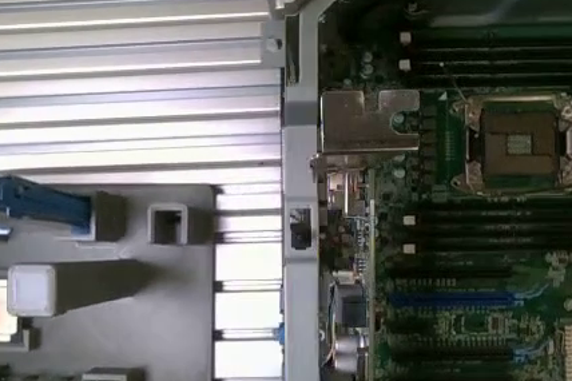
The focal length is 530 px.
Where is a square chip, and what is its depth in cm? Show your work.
Position in the image: (521, 139)
Endpoints: (484, 144), (557, 144)
Size in the image = 557 - 484 = 73 px
True size ≈ 5.5 cm
Distance = focal length * true size / size in the image = 530 * 5.5 / 73 = 39.9 cm
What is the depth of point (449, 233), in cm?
39.5
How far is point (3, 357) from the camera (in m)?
0.416
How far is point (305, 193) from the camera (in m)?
0.253
